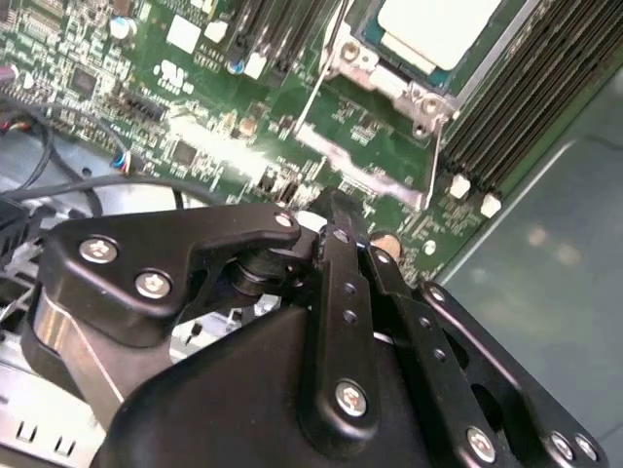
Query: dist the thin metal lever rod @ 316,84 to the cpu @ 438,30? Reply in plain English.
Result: About 6.0 cm apart.
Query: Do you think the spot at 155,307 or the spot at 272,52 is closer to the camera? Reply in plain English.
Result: The spot at 155,307 is in front.
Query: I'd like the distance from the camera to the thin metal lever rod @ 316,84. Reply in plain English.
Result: The depth is 19.0 cm.
